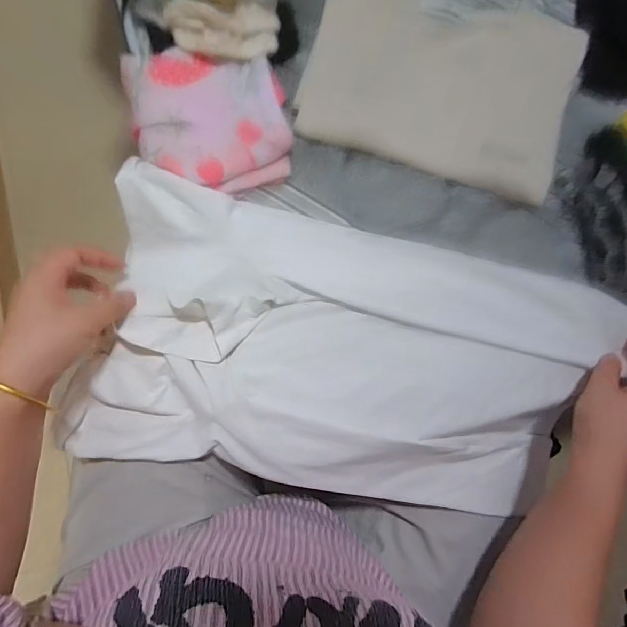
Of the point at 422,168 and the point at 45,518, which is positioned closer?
the point at 422,168

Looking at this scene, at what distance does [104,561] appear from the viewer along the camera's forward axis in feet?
1.213

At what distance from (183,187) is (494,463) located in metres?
0.473

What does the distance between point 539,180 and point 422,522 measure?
1.364 ft

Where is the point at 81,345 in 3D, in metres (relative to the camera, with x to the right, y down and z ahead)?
(-0.204, 0.029, 0.350)

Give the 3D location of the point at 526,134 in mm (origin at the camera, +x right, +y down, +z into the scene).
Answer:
(240, -199, 489)

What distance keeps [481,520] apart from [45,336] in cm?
49.5

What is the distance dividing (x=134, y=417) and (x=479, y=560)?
1.384 ft

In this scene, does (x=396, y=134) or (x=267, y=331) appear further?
(x=396, y=134)

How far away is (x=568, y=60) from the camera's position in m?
0.527

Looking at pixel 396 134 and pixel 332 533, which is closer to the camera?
pixel 332 533

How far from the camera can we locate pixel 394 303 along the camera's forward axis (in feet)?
1.547

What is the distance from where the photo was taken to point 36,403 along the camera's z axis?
322 millimetres

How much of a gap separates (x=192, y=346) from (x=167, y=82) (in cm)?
27.3

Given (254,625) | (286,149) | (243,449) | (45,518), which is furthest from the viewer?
(45,518)

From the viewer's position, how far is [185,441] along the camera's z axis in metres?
0.403

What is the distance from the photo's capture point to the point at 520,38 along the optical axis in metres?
0.523

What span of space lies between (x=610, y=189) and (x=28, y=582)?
918 millimetres

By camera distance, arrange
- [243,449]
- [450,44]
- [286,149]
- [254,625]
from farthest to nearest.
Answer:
[450,44] → [286,149] → [243,449] → [254,625]

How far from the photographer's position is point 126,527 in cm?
41.2

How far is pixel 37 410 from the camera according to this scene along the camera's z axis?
0.325 metres

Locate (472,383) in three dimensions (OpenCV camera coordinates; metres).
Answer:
(0.174, 0.079, 0.447)

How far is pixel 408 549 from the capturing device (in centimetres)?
45.7
